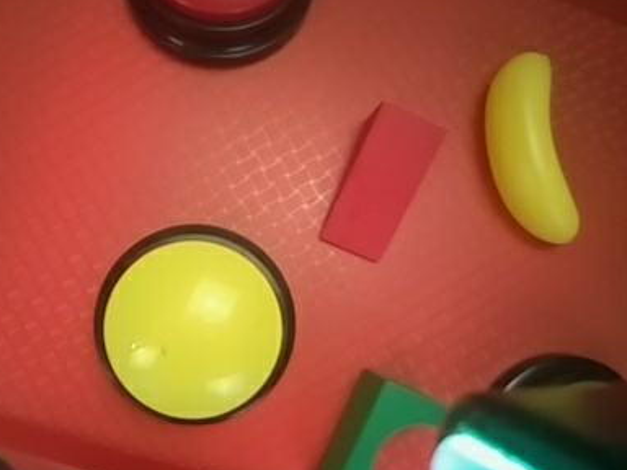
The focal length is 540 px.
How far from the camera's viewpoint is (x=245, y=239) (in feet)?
0.768

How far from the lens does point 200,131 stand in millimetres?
240

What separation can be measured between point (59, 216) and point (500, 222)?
0.199 m

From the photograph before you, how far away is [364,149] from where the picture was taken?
234 mm

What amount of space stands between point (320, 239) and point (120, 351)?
0.322 feet

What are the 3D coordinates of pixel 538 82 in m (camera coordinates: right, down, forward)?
(0.096, -0.065, 0.246)

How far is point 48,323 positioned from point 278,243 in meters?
0.107

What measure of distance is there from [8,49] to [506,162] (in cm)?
22.5

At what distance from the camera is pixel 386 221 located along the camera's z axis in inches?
9.44

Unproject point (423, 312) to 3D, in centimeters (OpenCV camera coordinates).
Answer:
(5.0, 3.5, 24.8)

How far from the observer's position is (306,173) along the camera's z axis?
9.67 inches

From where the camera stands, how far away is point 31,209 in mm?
223

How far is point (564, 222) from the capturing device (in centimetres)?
24.8

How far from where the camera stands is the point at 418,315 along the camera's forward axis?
24.7 centimetres

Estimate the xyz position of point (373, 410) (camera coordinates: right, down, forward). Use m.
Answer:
(0.025, 0.070, 0.215)

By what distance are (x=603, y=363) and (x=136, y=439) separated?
0.219 m

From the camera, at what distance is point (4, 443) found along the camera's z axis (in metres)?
0.205

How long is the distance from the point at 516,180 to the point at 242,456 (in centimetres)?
16.9
